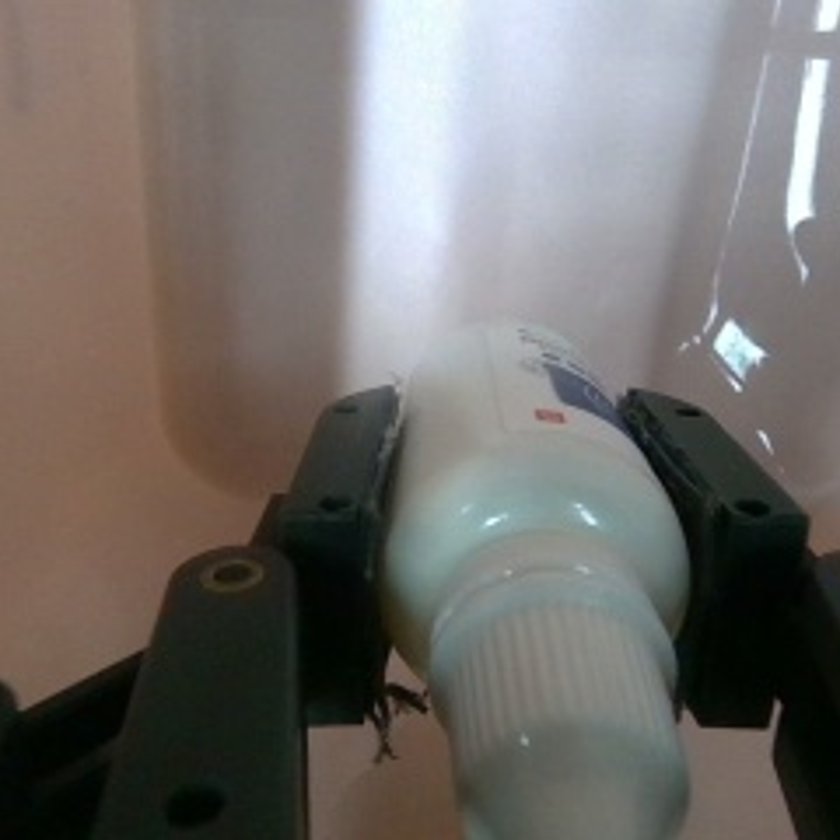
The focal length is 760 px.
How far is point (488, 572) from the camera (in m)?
0.071
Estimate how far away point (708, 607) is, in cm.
7.7
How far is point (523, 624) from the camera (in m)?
0.066
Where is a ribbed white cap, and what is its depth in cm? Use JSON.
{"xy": [558, 743], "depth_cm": 5.8}
